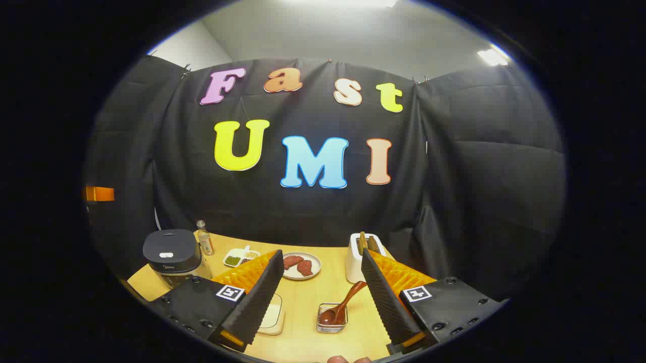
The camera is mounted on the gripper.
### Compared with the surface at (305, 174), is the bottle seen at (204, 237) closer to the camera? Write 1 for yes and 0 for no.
1

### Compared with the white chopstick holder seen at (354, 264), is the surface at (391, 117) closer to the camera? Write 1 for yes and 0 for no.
0

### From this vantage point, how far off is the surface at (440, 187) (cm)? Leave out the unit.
83.5

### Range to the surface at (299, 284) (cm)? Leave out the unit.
50.4

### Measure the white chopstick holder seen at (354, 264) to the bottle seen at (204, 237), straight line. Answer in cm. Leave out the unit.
66.7

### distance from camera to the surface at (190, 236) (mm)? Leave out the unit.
411

